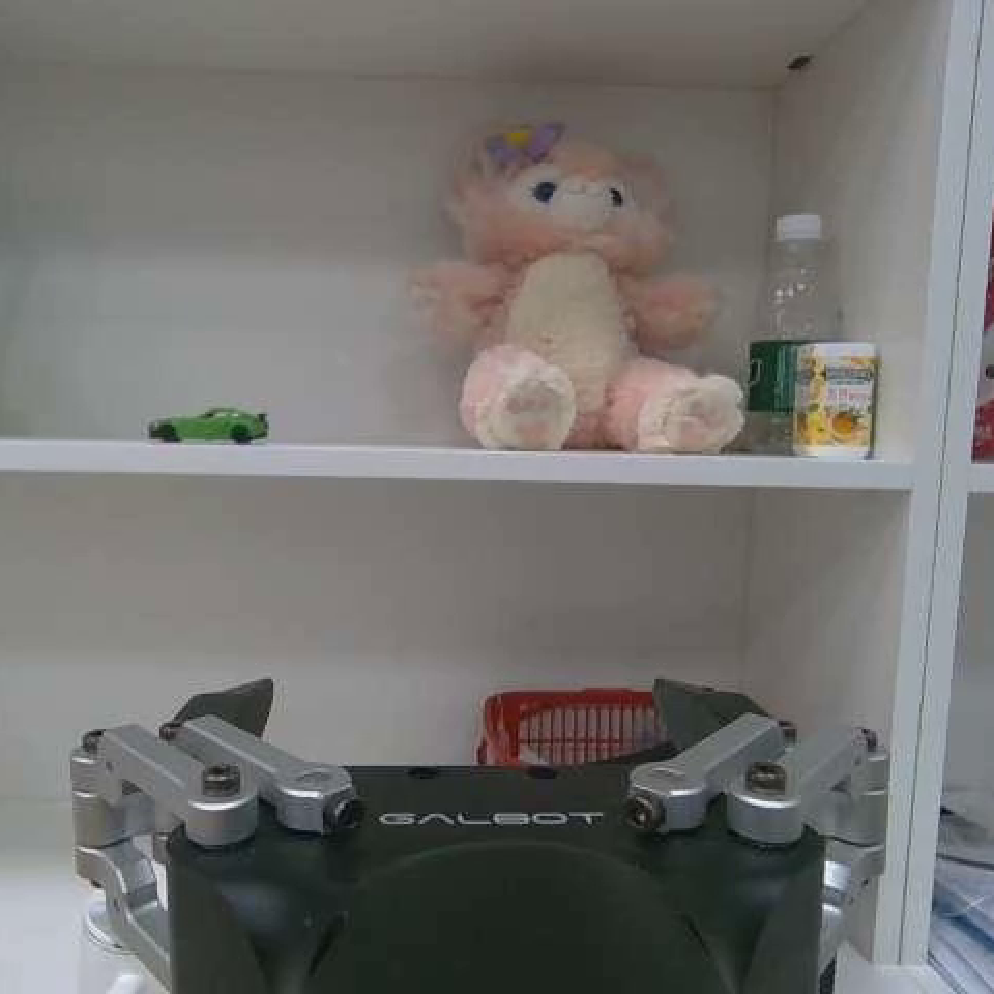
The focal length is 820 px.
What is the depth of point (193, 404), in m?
0.739
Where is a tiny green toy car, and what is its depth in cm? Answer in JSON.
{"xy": [208, 425], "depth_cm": 56.1}
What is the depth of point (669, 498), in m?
0.760
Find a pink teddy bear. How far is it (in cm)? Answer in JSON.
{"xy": [570, 290], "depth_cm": 62.2}
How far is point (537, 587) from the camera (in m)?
0.764
